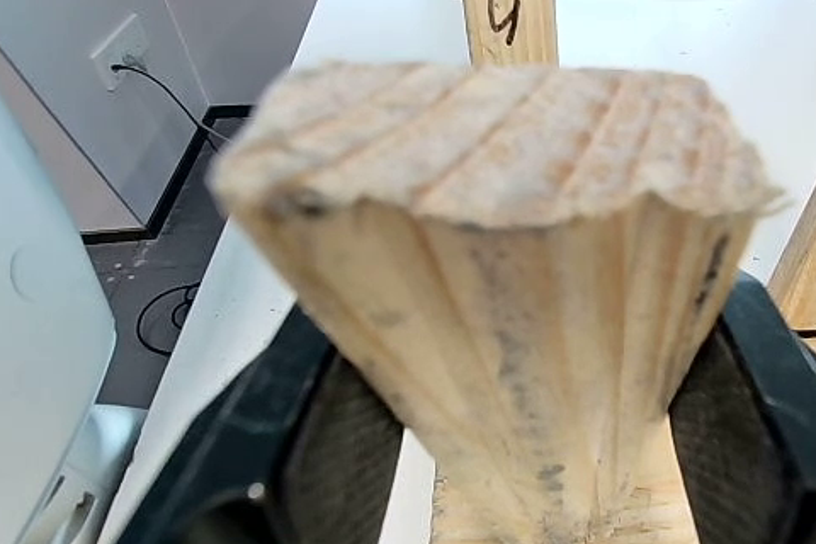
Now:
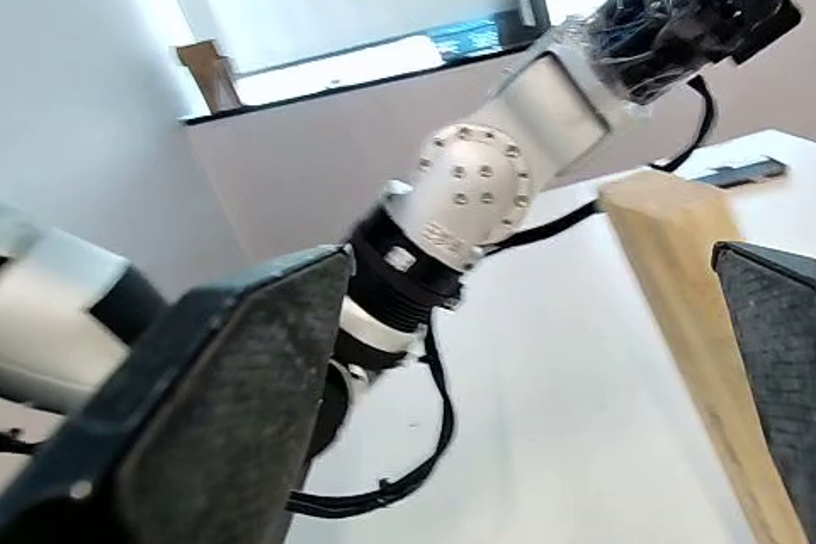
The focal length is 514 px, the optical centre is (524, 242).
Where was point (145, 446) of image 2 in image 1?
on the gripper
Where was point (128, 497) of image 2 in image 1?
on the gripper
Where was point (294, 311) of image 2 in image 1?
on the gripper
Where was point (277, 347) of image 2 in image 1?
on the gripper
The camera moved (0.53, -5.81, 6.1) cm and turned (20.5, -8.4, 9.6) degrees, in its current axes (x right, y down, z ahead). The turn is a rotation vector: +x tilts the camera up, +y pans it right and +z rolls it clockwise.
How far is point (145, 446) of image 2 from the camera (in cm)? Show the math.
Match in image 1: it moves with the camera, so can't triangulate
Depth ≈ 5.2 cm
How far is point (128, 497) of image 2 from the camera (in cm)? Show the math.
Match in image 1: it moves with the camera, so can't triangulate
Depth ≈ 4.9 cm
